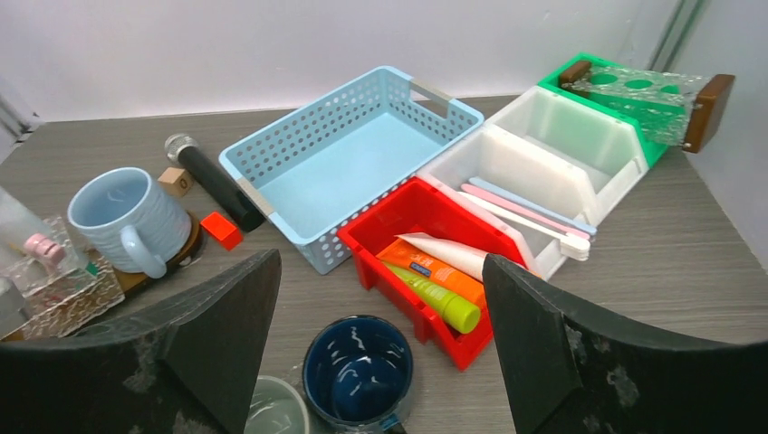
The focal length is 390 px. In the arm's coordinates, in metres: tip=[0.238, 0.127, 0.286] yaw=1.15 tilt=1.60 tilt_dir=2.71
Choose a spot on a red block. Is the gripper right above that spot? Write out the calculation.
Red block: at (222, 230)
Going straight down, the gripper lands at: (419, 432)
Gap right in the picture ≈ -0.238 m
Gap up in the picture ≈ 0.232 m
Picture right, in the arm's axes = (cos(yaw), sin(yaw)) = (cos(1.15), sin(1.15)) = (0.408, 0.913)
Picture up, in the arm's axes = (-sin(yaw), cos(yaw)) = (-0.913, 0.408)
Move = gap right × picture right + gap up × picture up = -0.238 × (0.408, 0.913) + 0.232 × (-0.913, 0.408) = (-0.309, -0.123) m
Goal = tip + move = (0.238, 0.127) + (-0.309, -0.123) = (-0.071, 0.004) m
Distance to move = √((-0.309)² + (-0.123)²) = 0.333 m
Lined up (within 0.02 m)? 0.333 ≥ 0.02, so no
